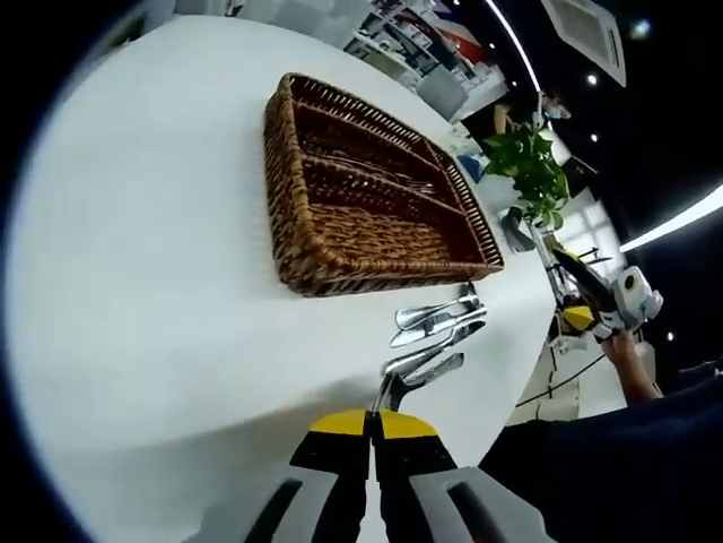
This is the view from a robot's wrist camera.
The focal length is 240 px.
Question: depth from camera for the wicker tray at (373, 198)
(in inches) A rough figure will do. Answer in a sentence.
Answer: The camera is separated from the wicker tray at (373, 198) by 8 inches.

Question: Which one's nearer, the point at (423, 375) or the point at (438, 207)? Answer in a sentence.
Answer: Checking the point at (423, 375) against the point at (438, 207), the one with less depth is the point at (423, 375).

Question: What distance is the spoon at (420, 354) from the camera at? (in inches) A rough figure will do. Answer in a sentence.
Answer: In this image, the depth of the spoon at (420, 354) is roughly 8 inches.

Question: I'd like to know which is nearer the camera: the point at (240, 242) or the point at (475, 380). Answer in a sentence.
Answer: Of the point at (240, 242) and the point at (475, 380), the shallower in depth is the point at (240, 242).

